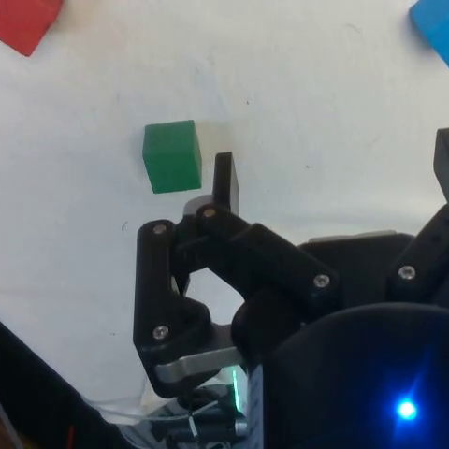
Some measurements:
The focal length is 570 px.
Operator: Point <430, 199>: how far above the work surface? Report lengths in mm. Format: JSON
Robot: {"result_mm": 0}
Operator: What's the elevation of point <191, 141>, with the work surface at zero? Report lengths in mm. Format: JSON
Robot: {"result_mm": 35}
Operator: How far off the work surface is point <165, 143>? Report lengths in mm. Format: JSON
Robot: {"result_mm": 35}
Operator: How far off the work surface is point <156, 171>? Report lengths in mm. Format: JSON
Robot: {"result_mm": 49}
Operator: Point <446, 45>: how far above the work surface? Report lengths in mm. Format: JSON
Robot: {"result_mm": 51}
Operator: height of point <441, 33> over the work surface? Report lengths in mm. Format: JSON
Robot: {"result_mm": 51}
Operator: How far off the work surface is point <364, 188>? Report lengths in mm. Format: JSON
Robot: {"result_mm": 0}
